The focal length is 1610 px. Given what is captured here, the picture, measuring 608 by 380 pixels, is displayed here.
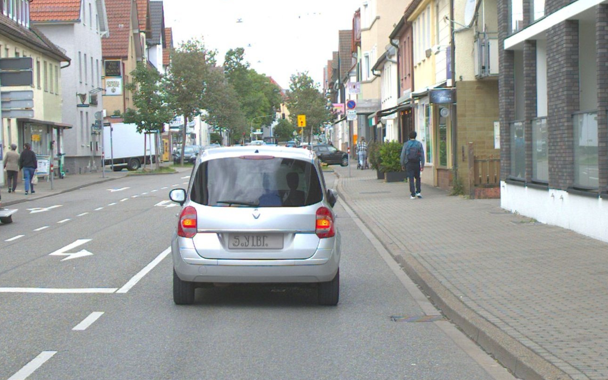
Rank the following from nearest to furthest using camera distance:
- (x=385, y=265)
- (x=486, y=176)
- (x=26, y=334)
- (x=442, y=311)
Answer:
1. (x=26, y=334)
2. (x=442, y=311)
3. (x=385, y=265)
4. (x=486, y=176)

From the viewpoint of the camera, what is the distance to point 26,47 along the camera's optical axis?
6385cm

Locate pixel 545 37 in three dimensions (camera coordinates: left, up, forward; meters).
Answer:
(-4.43, 2.77, 29.47)

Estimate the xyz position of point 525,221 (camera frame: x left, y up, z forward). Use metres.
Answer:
(-3.94, -0.56, 28.70)

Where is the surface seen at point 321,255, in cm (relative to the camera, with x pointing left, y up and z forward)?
(-16, -61, 1499)

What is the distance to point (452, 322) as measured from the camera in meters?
14.7

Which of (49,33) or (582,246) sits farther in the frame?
(49,33)

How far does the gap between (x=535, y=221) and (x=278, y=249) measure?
47.1 ft

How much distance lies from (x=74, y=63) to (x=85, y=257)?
187ft

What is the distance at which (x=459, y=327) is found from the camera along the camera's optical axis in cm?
1413

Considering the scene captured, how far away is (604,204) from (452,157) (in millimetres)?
24844

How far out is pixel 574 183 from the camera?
85.5 feet

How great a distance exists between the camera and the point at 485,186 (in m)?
39.8

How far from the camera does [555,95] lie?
30.0 m

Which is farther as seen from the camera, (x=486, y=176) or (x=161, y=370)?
(x=486, y=176)

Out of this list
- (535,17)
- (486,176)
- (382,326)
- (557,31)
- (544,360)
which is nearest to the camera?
(544,360)

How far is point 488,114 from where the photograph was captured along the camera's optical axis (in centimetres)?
4204

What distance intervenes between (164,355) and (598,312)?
12.8ft

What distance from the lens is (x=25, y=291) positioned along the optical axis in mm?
16970

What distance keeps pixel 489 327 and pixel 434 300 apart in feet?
11.8

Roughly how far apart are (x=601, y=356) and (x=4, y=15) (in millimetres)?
47846

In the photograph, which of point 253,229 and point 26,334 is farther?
point 253,229

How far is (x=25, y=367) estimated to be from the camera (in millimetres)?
11237
